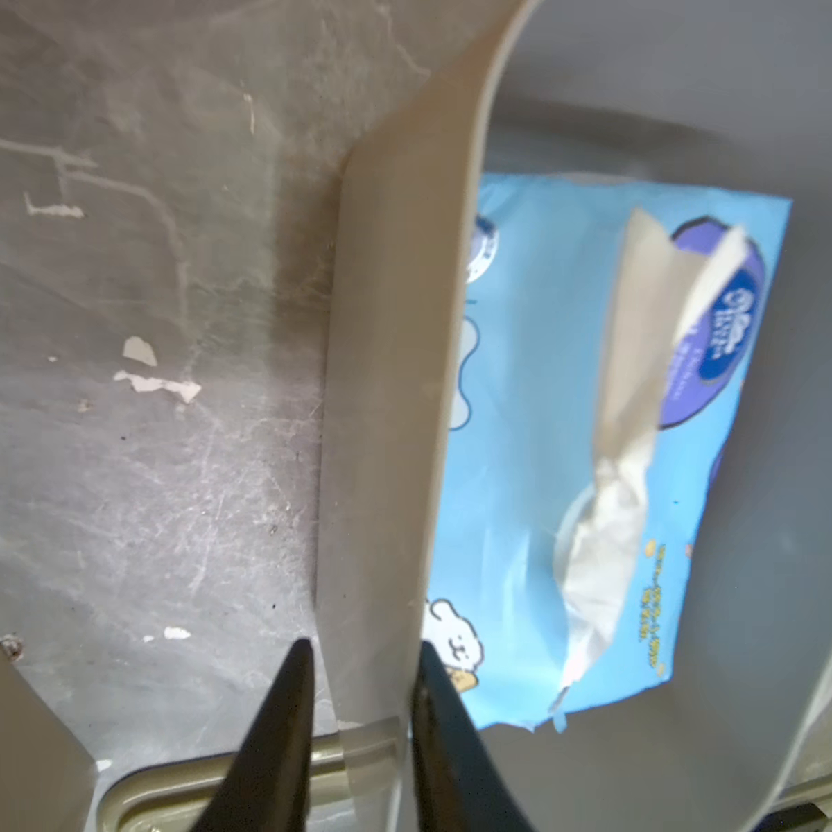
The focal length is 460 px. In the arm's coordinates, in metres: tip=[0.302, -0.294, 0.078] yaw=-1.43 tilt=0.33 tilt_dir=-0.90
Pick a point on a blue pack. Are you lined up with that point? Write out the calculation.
Blue pack: pixel (552, 447)
Where the gripper would land: (295, 495)
Gap right in the picture ≈ 0.044 m
Gap up in the picture ≈ 0.039 m
Picture right, in the arm's axes = (cos(yaw), sin(yaw)) = (cos(-1.43), sin(-1.43)) = (0.140, -0.990)
Picture up, in the arm's axes = (-sin(yaw), cos(yaw)) = (0.990, 0.140)
Move = gap right × picture right + gap up × picture up = 0.044 × (0.140, -0.990) + 0.039 × (0.990, 0.140) = (0.045, -0.038) m
Goal = tip + move = (0.302, -0.294) + (0.045, -0.038) = (0.347, -0.332) m
Distance to move = √(0.045² + (-0.038)²) = 0.059 m
Lined up (within 0.02 m)? 0.059 ≥ 0.02, so no
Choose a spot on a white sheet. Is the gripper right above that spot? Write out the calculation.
White sheet: pixel (622, 432)
Where the gripper would land: (295, 495)
Gap right in the picture ≈ 0.059 m
Gap up in the picture ≈ 0.042 m
Picture right, in the arm's axes = (cos(yaw), sin(yaw)) = (cos(-1.43), sin(-1.43)) = (0.140, -0.990)
Picture up, in the arm's axes = (-sin(yaw), cos(yaw)) = (0.990, 0.140)
Move = gap right × picture right + gap up × picture up = 0.059 × (0.140, -0.990) + 0.042 × (0.990, 0.140) = (0.050, -0.053) m
Goal = tip + move = (0.302, -0.294) + (0.050, -0.053) = (0.352, -0.347) m
Distance to move = √(0.050² + (-0.053)²) = 0.073 m
Lined up (within 0.02 m)? 0.073 ≥ 0.02, so no
